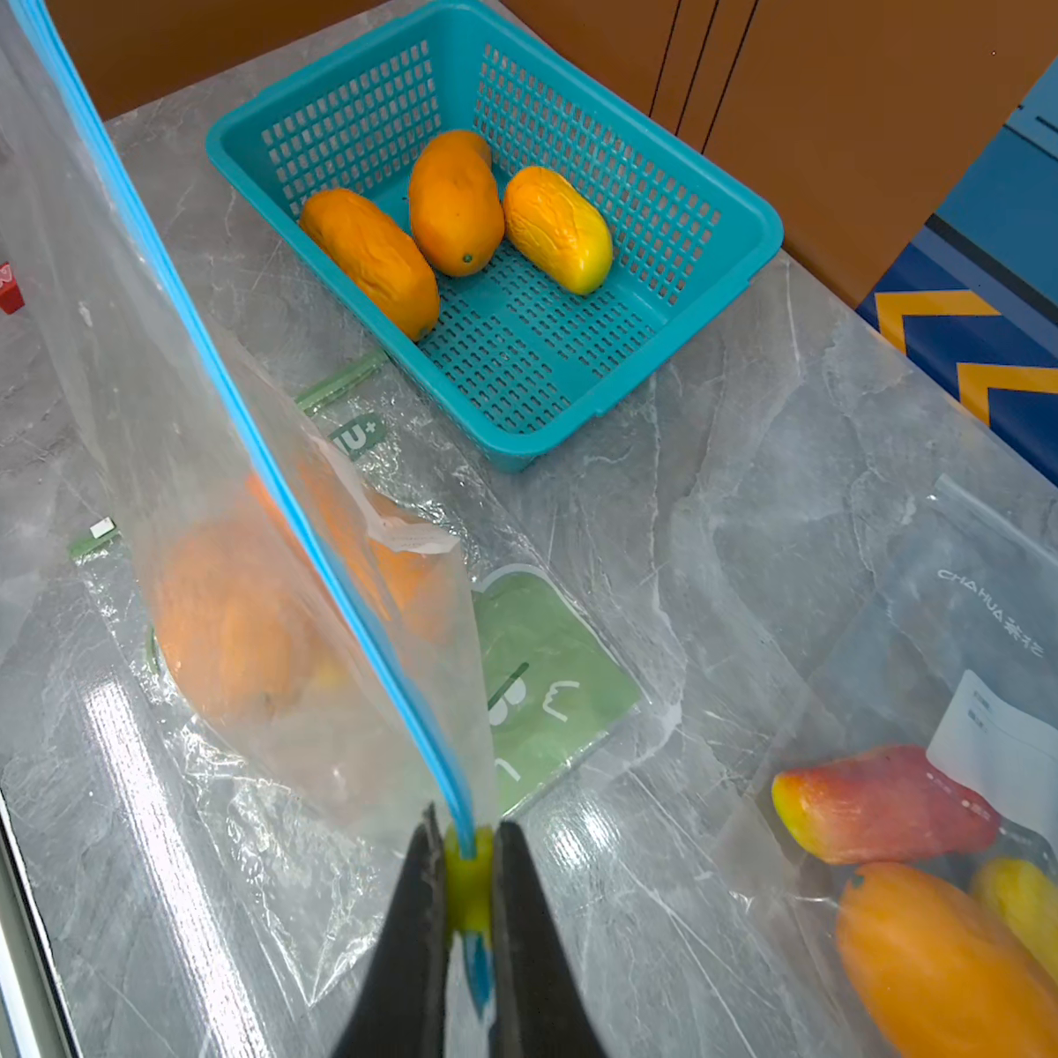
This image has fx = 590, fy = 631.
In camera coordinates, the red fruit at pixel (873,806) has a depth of 319 millimetres.
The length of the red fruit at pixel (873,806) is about 103 millimetres.
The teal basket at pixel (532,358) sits 481 millimetres from the camera.
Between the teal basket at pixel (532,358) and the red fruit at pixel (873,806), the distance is 353 millimetres.
